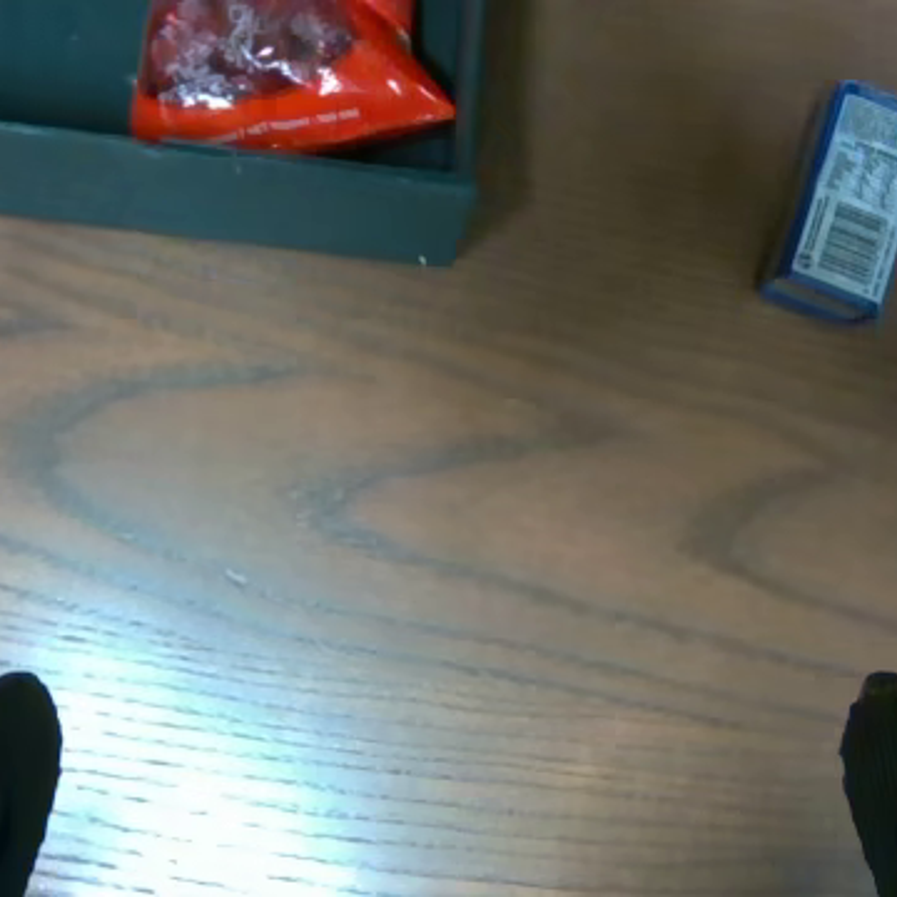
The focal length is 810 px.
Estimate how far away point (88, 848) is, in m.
0.26
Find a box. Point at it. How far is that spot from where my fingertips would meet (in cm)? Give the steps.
Where the fingertips would meet: pixel (446, 741), depth: about 9.5 cm
Box: pixel (830, 270), depth: about 27.6 cm
Forward = object depth - fingertip depth = 27.6 - 9.5 = 18.1 cm
Right of the fingertips: about 13.1 cm
Down from the fingertips: about -9.5 cm
Straight-line distance = sqrt(forward^2 + right^2 + down^2) = sqrt(18.1^2 + 13.1^2 + (-9.5)^2) = 24.3 cm
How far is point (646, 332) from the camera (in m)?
0.29
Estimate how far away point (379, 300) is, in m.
0.28
